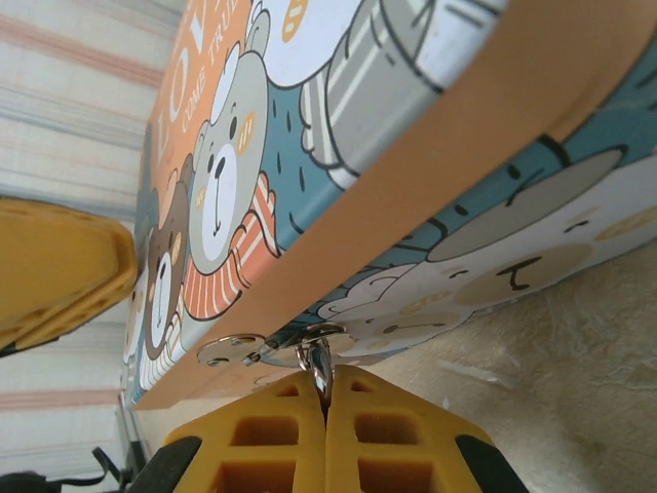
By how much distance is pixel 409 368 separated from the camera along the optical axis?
129mm

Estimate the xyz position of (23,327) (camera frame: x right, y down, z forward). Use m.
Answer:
(-0.101, 0.028, 0.133)

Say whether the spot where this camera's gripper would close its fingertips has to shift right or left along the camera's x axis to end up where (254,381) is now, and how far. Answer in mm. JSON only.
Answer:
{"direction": "left", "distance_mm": 23}

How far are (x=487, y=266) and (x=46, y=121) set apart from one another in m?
0.702

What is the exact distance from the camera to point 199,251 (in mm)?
83

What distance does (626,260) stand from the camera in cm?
8.2

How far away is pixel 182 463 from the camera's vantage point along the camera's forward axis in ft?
0.189

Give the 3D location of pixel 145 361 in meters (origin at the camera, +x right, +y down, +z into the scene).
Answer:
(-0.052, 0.033, 0.115)

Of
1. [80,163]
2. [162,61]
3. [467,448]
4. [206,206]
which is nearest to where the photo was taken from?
[467,448]

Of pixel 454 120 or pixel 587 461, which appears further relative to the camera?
pixel 587 461

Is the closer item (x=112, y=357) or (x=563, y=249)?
(x=563, y=249)

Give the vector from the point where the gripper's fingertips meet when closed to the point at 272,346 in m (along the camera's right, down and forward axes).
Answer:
(-0.013, -0.010, 0.000)

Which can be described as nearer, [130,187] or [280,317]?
[280,317]

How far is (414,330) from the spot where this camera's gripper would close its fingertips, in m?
0.029

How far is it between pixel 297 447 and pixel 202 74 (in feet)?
0.291

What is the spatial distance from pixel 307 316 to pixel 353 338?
1.07 inches

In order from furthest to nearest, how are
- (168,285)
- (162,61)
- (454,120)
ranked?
(162,61) → (168,285) → (454,120)

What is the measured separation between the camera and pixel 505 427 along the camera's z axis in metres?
0.099

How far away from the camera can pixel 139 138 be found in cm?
65.2

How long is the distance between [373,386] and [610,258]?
56 mm

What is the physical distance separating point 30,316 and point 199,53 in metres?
0.101

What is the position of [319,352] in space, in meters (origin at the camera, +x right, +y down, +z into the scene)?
(-0.001, 0.024, 0.090)

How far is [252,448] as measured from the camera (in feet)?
0.201

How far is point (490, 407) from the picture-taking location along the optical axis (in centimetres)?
10.4

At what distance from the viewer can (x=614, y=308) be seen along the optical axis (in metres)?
0.083

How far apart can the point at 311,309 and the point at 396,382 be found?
2.73 inches

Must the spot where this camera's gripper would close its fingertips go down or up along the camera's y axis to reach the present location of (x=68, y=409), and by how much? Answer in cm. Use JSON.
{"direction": "down", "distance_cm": 22.5}
